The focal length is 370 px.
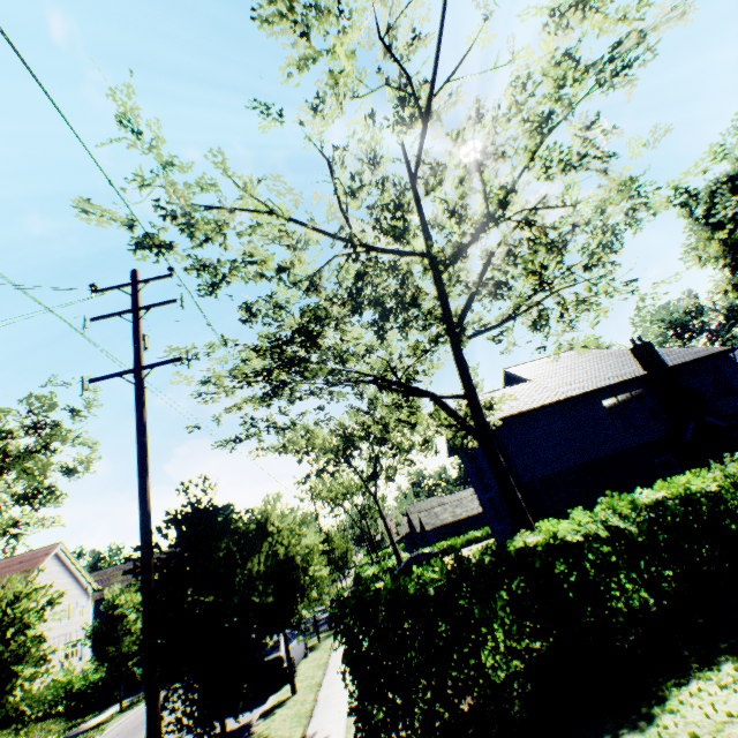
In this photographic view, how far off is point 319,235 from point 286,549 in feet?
40.7

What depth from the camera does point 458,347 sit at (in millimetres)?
11016

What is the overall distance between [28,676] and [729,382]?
36.3 m

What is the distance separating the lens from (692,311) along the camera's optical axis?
61.7 meters

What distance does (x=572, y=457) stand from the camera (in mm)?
19359

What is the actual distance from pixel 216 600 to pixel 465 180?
11.8m

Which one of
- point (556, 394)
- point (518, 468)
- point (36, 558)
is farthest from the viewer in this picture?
point (36, 558)

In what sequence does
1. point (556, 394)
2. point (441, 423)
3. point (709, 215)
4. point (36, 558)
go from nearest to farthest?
point (441, 423), point (556, 394), point (36, 558), point (709, 215)

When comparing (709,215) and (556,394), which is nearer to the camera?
(556,394)

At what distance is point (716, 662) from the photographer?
6.18m

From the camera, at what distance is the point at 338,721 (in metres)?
10.2

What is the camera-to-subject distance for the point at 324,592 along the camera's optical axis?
22.0m

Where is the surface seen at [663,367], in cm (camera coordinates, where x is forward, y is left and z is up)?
(2098, -1675, 10)

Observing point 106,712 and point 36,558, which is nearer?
point 106,712

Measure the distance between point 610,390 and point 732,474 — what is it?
40.2 ft

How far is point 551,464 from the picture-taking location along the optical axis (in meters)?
19.2

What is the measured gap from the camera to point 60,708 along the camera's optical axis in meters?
23.7

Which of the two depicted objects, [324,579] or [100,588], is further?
[100,588]

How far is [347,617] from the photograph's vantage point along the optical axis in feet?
26.6

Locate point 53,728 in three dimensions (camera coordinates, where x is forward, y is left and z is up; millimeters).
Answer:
(20609, 17615, -20062)

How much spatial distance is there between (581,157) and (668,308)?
83.8 meters

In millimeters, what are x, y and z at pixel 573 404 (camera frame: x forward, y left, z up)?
(20625, -11440, -1966)

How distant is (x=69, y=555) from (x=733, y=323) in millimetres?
90724
